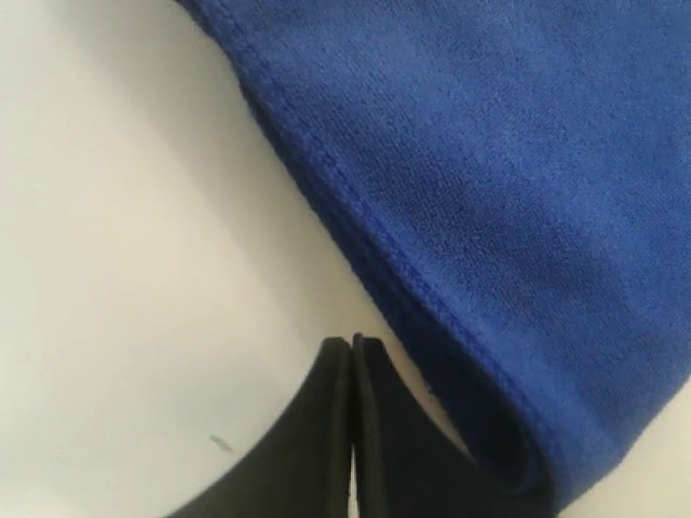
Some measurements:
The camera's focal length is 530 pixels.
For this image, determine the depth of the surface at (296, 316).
From where the picture was taken, the surface at (296, 316) is about 141 mm away.
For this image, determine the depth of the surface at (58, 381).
From where the picture was taken, the surface at (58, 381) is about 122 mm away.
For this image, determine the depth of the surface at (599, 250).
From where the picture was taken, the surface at (599, 250) is about 143 mm away.
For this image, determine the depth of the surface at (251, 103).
From where the picture was taken, the surface at (251, 103) is about 139 mm away.
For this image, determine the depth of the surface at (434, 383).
From where the picture was taken, the surface at (434, 383) is about 141 mm away.
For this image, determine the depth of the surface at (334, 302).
From where the picture was taken, the surface at (334, 302) is about 145 mm away.
